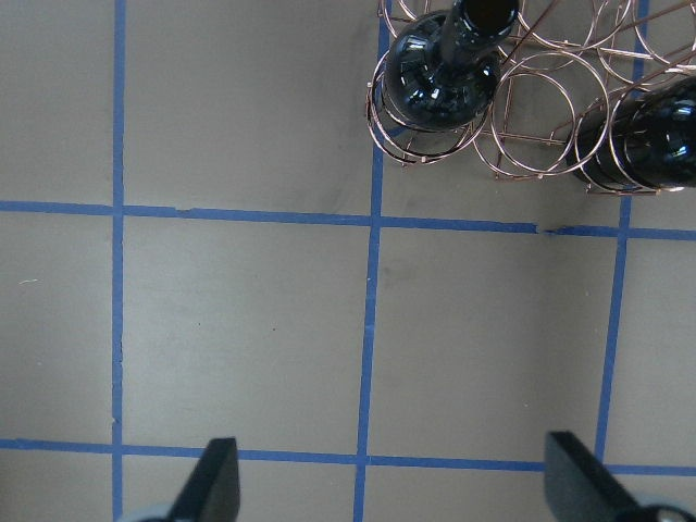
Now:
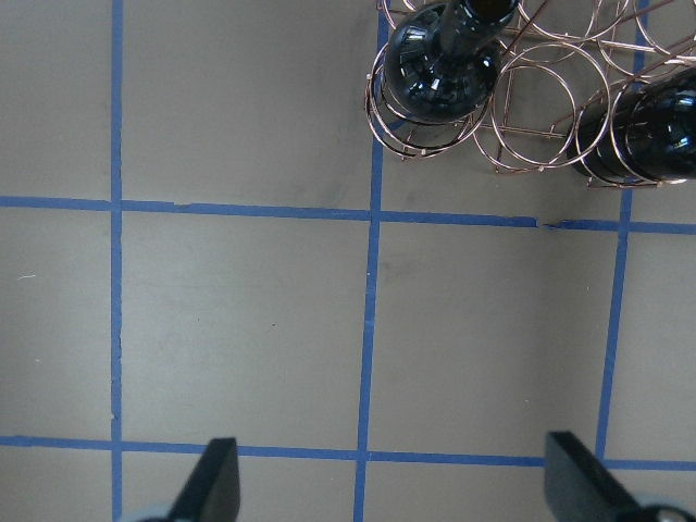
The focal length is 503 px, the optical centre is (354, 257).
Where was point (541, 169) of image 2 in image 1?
[540, 176]
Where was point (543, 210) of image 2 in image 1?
[542, 216]
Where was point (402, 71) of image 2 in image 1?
[403, 79]
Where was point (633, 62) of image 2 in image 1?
[632, 70]
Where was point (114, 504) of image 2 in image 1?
[115, 507]
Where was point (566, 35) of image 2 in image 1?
[566, 42]
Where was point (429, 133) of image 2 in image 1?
[429, 139]
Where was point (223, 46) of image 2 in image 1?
[225, 52]
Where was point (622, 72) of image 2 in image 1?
[621, 80]
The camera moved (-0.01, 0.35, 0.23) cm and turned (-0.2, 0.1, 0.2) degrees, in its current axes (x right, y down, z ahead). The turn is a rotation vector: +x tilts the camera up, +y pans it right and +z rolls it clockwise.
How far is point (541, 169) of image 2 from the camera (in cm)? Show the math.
Match in image 1: (540, 176)
Lens distortion: small
Corrected for the turn = (540, 176) rotated by (0.2, -0.1, -0.2) degrees = (539, 174)
Shift in y = 174 − 169 = 5 px, too small to triangulate
Estimated depth ≈ 36.7 cm
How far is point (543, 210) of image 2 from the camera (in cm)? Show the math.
Match in image 1: (542, 216)
Lens distortion: small
Corrected for the turn = (542, 216) rotated by (0.2, -0.1, -0.2) degrees = (541, 214)
Shift in y = 214 − 210 = 4 px, too small to triangulate
Estimated depth ≈ 47.5 cm
